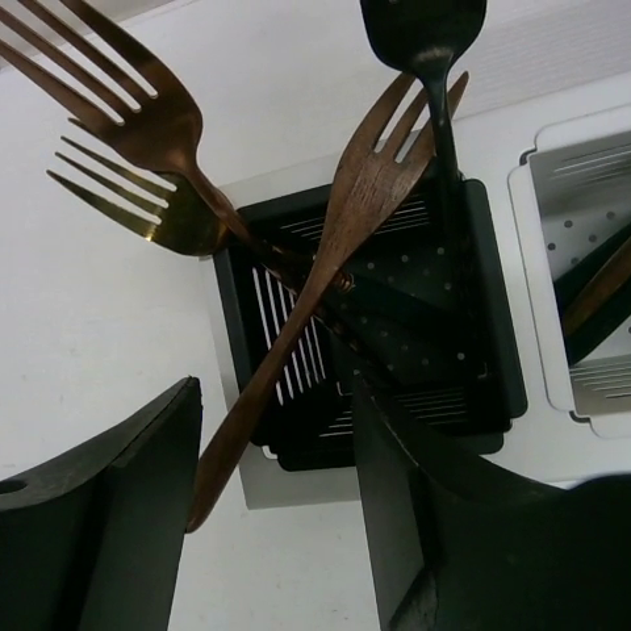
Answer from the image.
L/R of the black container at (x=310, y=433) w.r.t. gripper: right
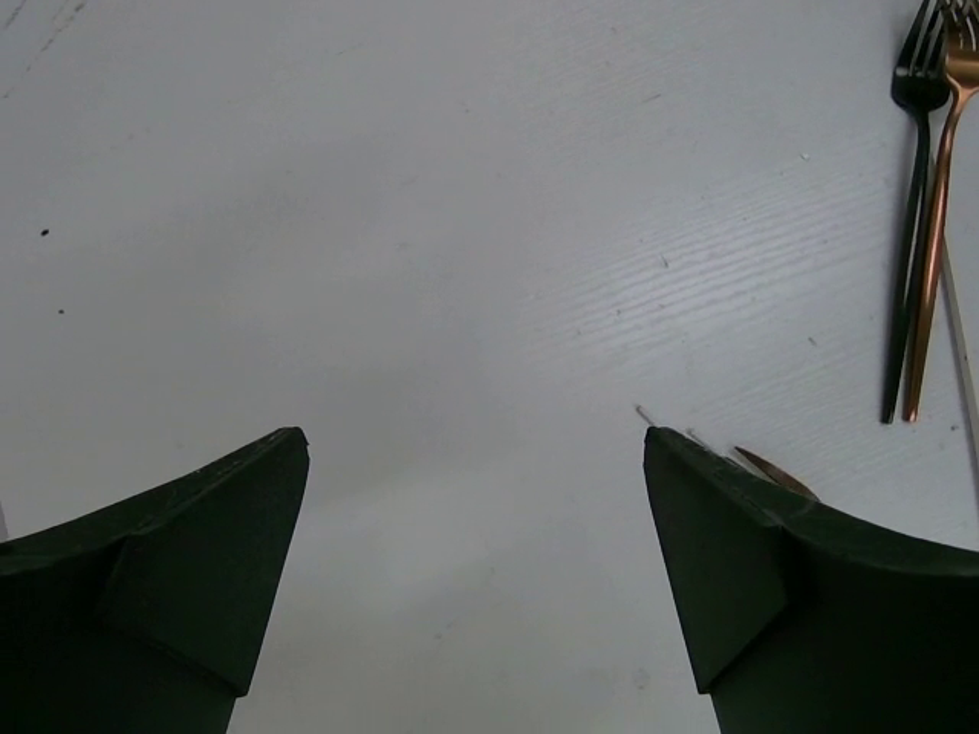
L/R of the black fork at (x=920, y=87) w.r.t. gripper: right
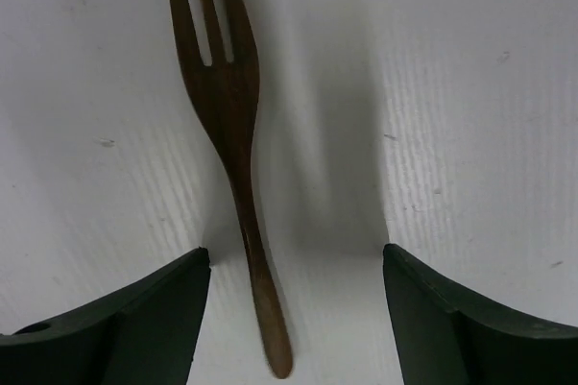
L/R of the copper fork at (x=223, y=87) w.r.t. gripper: left
